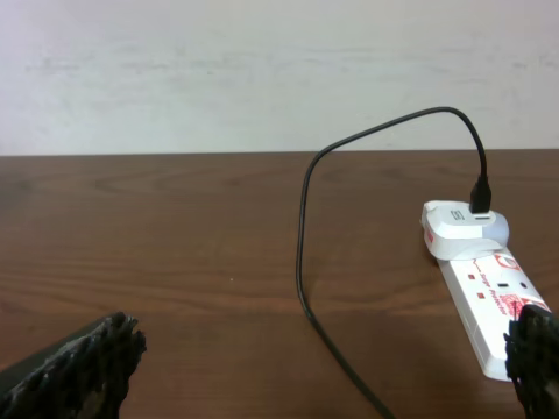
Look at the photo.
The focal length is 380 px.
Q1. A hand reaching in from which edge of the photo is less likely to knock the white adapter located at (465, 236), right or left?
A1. Left

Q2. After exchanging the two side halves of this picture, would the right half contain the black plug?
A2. No

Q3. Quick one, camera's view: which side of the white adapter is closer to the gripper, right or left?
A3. Left

